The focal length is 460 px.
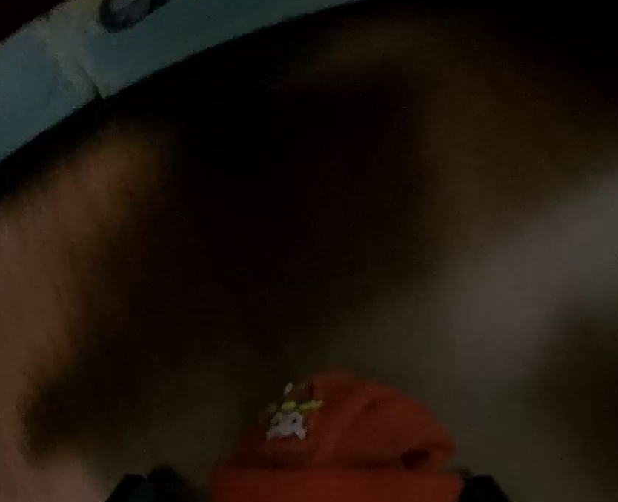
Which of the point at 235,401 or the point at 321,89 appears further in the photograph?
the point at 321,89

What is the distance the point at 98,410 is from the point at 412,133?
0.117m

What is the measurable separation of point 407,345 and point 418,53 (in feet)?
0.320

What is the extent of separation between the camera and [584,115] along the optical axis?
135 mm

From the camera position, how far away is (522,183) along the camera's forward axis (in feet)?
0.411

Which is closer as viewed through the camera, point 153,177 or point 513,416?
point 513,416

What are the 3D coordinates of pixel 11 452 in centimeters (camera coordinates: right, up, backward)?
(-8.8, -5.3, -10.1)

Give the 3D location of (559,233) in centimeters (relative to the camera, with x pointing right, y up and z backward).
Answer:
(7.3, 0.9, -12.0)

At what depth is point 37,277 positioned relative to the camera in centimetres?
11.6

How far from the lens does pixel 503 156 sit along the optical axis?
0.128 m

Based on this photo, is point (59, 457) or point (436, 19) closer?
point (59, 457)

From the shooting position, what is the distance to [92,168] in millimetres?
127

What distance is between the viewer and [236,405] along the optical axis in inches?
4.18

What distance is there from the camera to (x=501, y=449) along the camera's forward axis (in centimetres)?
10.1

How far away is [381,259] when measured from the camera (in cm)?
11.7

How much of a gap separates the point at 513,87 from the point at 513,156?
0.030 metres

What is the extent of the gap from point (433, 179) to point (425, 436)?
7.0 centimetres

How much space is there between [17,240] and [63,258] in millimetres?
21

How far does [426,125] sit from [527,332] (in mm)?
66

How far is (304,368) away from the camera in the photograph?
0.109 m

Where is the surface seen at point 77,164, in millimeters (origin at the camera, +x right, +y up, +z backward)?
(-71, 30, -128)
